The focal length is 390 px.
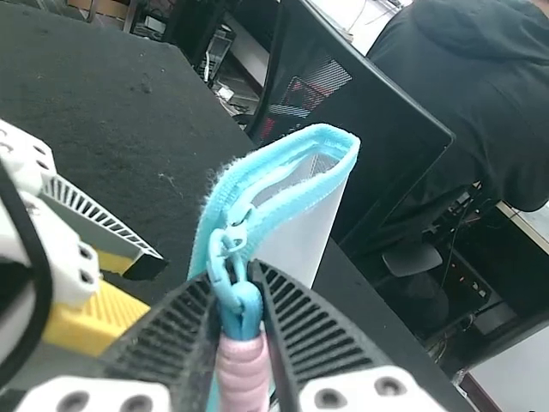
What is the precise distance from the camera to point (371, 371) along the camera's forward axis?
0.078 m

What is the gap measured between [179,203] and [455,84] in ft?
1.777

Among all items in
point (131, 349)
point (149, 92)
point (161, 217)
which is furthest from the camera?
point (149, 92)

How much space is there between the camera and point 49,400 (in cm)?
6.7

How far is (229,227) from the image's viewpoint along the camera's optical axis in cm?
13.1

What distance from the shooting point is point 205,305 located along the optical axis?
0.104m

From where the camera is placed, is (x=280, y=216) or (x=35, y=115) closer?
(x=280, y=216)

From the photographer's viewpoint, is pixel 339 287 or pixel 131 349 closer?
pixel 131 349

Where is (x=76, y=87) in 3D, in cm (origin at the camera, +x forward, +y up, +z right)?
(44.0, 13.1, -21.7)

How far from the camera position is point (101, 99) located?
1.470ft

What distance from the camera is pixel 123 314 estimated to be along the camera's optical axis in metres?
0.113

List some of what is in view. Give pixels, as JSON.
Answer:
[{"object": "blue pull cord", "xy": [232, 296]}]

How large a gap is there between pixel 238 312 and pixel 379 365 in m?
0.041

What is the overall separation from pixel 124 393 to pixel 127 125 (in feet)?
1.350

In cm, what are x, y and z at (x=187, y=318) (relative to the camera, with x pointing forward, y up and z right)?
(9.9, -2.9, -2.1)

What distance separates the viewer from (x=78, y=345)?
99 millimetres

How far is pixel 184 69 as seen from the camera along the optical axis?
613mm

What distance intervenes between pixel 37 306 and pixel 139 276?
112mm
